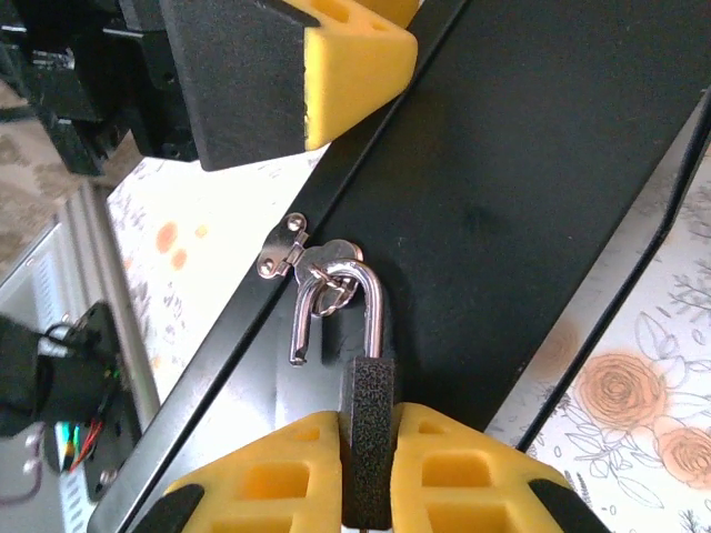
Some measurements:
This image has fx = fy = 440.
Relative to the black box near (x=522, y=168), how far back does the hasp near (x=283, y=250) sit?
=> approximately 1.0 in
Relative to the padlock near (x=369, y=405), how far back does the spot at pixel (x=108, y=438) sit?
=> approximately 12.4 in
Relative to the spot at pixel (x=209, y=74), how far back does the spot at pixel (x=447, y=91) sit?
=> approximately 0.9 in
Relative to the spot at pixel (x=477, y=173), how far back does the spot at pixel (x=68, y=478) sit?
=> approximately 12.2 in
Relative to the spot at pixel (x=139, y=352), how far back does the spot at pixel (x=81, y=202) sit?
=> approximately 6.0 in
